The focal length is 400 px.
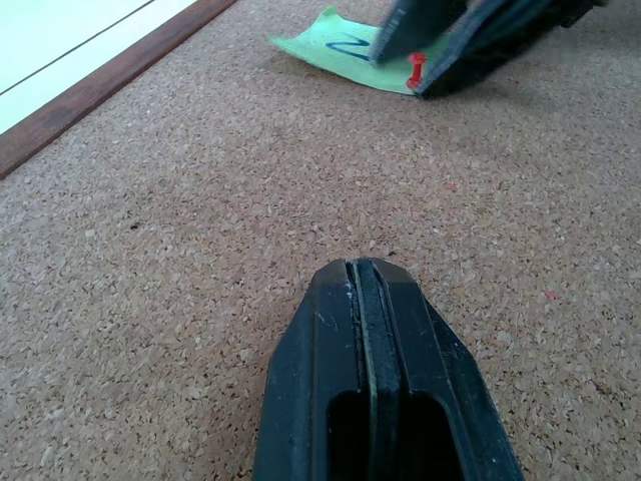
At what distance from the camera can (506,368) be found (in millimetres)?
93

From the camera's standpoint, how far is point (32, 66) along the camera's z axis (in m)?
0.198

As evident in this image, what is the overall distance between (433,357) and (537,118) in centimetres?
12.7

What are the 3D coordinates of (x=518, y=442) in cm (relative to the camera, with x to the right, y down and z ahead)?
(4.2, 4.2, 8.3)

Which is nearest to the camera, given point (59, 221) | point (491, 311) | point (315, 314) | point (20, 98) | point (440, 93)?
point (315, 314)

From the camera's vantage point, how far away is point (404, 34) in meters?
0.168

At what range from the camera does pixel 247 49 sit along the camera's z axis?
0.185 metres

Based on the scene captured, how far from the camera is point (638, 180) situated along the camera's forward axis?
0.130 metres

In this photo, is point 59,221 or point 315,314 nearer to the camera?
point 315,314

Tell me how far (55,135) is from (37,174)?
2.1 cm

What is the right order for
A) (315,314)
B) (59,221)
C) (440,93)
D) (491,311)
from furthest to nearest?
(440,93)
(59,221)
(491,311)
(315,314)

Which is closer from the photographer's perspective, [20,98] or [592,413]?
[592,413]

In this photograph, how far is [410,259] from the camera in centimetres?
11.2

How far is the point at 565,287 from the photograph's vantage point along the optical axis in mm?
106

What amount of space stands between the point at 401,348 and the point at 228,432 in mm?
46

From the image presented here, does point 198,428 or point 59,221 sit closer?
point 198,428

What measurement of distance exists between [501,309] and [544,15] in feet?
0.369

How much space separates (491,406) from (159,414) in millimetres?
69

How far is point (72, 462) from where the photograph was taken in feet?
0.269

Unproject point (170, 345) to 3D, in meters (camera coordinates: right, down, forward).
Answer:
(-0.037, 0.025, 0.097)

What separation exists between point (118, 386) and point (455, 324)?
8.2 cm

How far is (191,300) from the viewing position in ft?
0.345

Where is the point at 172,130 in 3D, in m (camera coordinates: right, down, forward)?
(-0.055, -0.043, 0.149)
